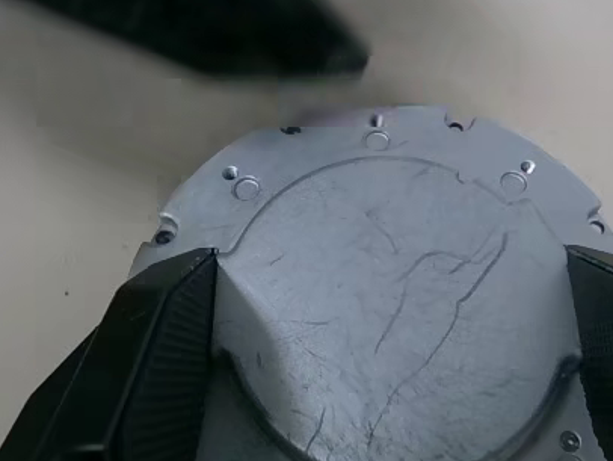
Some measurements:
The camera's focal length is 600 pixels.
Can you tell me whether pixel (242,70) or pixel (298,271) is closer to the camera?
pixel (298,271)
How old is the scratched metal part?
Can't tell its age from a photo.
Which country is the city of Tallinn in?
Tallinn is in Estonia.
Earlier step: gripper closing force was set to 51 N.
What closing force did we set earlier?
It was set to 51 N.
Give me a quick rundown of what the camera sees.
A round, silver-grey metal part with scratches across its face and small holes around its rim sits against a plain beige surface. Black gripper-like fingers show at the left and right edges. A blurry dark pointed object pokes in from the top.
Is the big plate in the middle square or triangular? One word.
Round
